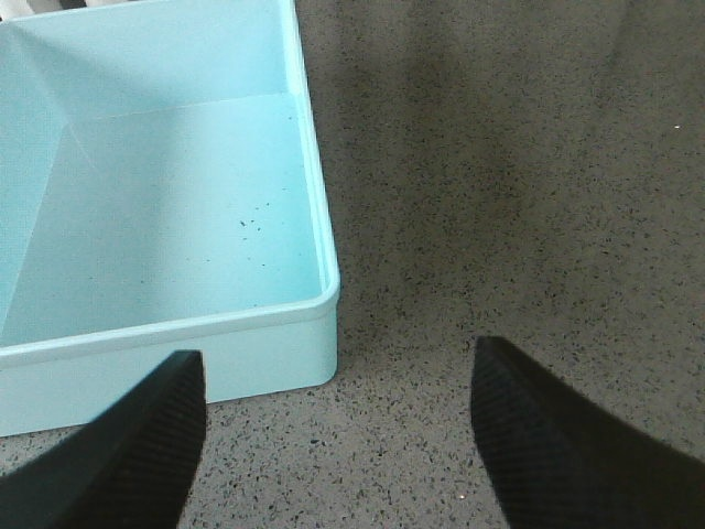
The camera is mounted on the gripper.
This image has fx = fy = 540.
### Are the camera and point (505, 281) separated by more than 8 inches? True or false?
True

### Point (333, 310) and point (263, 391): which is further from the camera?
point (263, 391)

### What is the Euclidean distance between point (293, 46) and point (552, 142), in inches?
8.7

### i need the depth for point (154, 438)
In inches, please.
3.4

